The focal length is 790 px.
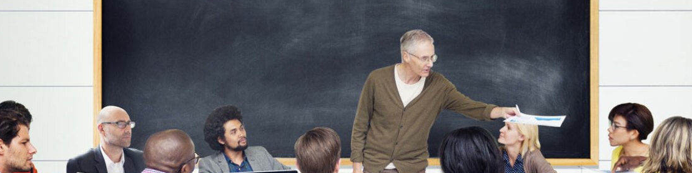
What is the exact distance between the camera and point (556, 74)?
516cm

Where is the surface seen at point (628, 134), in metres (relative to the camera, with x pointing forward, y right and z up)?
(3.97, 1.43, -0.24)

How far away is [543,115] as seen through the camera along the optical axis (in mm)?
5146

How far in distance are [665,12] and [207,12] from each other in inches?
119

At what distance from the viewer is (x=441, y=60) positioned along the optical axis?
5123mm

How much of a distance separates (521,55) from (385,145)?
1.27m

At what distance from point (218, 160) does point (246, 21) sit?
4.75 ft

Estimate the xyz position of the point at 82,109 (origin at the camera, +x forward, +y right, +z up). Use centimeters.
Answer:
(518, -174, -15)

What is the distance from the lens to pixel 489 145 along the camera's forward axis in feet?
8.57

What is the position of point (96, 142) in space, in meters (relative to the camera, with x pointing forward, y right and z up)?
(5.21, -1.65, -0.37)

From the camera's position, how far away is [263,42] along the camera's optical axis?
5.16 meters

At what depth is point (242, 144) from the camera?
395cm

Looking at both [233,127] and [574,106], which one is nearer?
[233,127]

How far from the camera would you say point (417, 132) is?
14.7 feet

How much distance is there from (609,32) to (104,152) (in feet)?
10.7

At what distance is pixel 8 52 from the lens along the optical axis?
5164 mm

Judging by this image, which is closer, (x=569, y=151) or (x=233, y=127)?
(x=233, y=127)

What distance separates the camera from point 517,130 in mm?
4356

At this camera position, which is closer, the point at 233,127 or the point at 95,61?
the point at 233,127

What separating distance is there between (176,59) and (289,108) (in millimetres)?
812

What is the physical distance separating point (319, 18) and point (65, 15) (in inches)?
65.2
